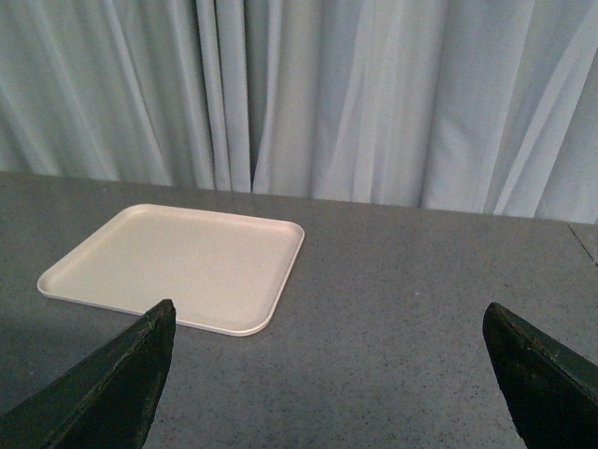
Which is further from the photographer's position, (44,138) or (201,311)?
(44,138)

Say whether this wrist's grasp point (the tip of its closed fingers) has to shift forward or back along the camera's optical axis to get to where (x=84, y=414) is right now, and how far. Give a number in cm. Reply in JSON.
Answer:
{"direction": "back", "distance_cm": 3.7}

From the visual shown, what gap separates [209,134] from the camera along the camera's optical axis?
25.86 inches

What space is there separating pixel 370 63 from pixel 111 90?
0.46 meters

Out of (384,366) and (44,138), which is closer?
(384,366)

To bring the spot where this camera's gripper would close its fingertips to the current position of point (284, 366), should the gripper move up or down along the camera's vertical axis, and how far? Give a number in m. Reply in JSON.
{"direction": "down", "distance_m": 0.115}

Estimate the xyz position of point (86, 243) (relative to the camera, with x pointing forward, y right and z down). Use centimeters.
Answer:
(54.3, -31.3, 2.2)

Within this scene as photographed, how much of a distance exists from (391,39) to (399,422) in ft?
1.50

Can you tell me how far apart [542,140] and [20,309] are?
713 millimetres

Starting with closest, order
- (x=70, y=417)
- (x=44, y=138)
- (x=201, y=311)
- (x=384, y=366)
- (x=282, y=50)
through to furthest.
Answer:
(x=70, y=417) → (x=384, y=366) → (x=201, y=311) → (x=282, y=50) → (x=44, y=138)

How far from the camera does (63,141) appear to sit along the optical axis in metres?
0.75

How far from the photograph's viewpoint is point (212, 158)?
2.248ft

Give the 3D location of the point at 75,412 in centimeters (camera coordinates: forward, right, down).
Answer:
(6.2, -3.7, 3.1)

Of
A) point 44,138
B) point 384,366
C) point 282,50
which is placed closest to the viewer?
point 384,366

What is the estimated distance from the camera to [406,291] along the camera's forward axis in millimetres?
463

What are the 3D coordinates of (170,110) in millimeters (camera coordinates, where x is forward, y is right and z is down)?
(659, -229, -210)

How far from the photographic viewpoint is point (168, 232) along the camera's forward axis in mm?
583

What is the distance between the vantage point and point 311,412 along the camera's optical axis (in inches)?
12.94

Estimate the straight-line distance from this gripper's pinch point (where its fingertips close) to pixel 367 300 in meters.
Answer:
0.36

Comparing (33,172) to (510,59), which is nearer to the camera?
(510,59)

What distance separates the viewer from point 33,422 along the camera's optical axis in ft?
0.20

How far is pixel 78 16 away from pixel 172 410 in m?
0.62

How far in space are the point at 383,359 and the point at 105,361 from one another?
0.34 m

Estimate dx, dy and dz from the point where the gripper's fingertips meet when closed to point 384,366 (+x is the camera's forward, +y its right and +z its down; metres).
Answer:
(0.269, 0.077, 0.114)

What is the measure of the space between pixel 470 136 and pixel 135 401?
0.56 m

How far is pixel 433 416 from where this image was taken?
1.063ft

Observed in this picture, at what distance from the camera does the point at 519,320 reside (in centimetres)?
8.9
